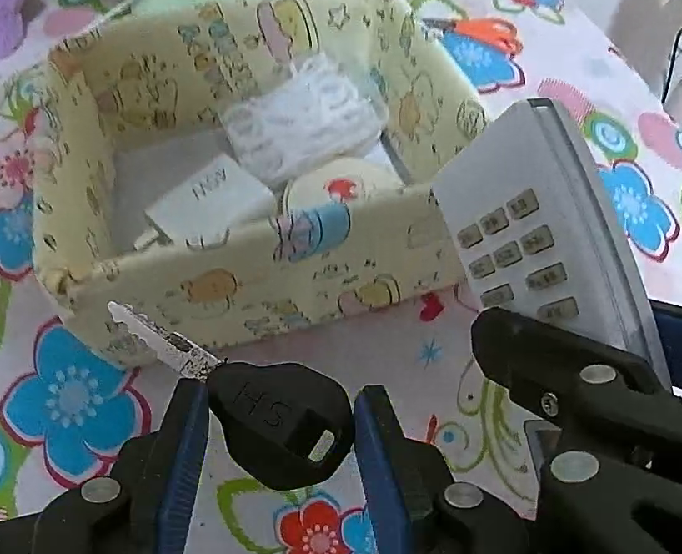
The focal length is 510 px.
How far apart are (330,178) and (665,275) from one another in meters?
0.233

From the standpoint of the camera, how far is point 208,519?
0.698 feet

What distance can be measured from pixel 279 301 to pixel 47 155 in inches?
4.65

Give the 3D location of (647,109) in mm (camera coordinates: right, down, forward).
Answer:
(276, -143, 378)

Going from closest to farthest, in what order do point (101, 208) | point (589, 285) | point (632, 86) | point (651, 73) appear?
1. point (589, 285)
2. point (101, 208)
3. point (632, 86)
4. point (651, 73)

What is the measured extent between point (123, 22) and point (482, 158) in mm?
206

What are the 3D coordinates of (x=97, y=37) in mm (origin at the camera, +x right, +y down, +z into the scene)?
(-124, -126, 224)

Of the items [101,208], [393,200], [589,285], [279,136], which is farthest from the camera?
[279,136]

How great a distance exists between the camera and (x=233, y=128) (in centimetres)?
27.4

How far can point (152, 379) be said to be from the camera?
24.2 cm

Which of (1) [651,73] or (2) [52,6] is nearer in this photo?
(2) [52,6]

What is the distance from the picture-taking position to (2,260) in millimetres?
265

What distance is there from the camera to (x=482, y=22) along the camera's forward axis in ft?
1.342

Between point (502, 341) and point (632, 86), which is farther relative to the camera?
point (632, 86)

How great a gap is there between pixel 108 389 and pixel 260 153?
5.84 inches

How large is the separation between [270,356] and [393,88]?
0.536ft

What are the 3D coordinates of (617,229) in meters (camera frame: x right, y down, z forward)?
(0.063, -0.010, 0.105)

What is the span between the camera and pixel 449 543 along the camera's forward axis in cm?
7.2

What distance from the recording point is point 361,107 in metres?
0.269

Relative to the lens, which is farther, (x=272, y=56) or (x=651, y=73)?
(x=651, y=73)

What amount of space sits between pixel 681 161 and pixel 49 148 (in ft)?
1.455

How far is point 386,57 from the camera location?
0.905 feet

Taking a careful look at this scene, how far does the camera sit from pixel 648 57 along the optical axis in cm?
80.5
